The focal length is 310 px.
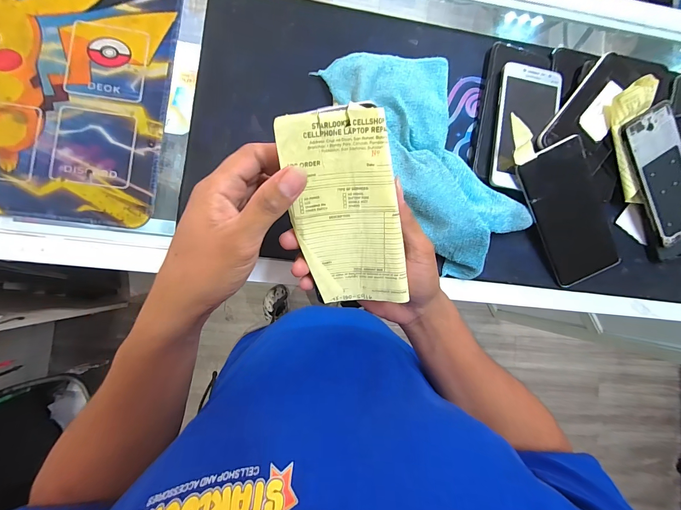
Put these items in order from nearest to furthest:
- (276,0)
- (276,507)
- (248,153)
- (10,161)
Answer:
(276,507), (248,153), (10,161), (276,0)

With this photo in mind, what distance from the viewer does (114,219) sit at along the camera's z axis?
1.009ft

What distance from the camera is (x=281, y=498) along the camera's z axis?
0.157m

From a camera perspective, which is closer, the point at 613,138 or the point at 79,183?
the point at 79,183

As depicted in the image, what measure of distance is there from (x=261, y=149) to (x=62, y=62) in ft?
0.884

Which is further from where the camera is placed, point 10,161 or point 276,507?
point 10,161

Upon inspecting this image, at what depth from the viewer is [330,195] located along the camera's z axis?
0.769 ft

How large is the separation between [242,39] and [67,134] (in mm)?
205

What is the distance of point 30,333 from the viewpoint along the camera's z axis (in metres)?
1.235

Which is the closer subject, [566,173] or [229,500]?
[229,500]

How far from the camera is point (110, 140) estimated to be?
31.1 centimetres

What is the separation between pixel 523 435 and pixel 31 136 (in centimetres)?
58.2

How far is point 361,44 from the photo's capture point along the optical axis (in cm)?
34.8

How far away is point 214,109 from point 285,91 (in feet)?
0.260

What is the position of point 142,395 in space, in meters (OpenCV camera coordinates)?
(-0.153, 0.108, 0.235)

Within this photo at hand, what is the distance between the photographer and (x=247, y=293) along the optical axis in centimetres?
136.2

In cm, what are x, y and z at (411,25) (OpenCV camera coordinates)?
(8.4, -27.0, 36.1)

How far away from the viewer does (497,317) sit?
1420 mm

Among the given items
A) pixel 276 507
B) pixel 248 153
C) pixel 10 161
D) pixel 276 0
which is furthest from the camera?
pixel 276 0

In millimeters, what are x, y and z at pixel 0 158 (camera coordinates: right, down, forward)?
(-331, -93, 297)

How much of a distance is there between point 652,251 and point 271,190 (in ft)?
1.512

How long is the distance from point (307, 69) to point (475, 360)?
365mm

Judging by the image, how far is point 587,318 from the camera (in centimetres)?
92.4
